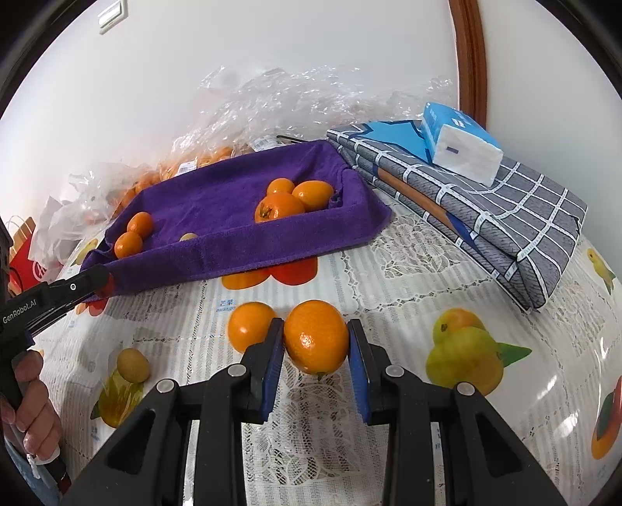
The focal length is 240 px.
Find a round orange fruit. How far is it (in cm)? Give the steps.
Position in the image: (275, 206)
Edge pixels: (255, 210), (300, 201)
Size in pixels = √((300 - 255)² + (210 - 201)²) = 46 px
Actual size ≈ 3.7 cm
Distance = focal length × actual size / size in pixels = 240 × 3.7 / 46 = 19.3 cm
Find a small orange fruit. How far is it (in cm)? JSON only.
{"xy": [251, 318], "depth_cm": 12.2}
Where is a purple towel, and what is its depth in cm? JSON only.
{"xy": [212, 202], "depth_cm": 29.2}
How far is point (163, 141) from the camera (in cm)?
41.4
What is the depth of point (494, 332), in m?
0.122
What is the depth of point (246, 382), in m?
0.073
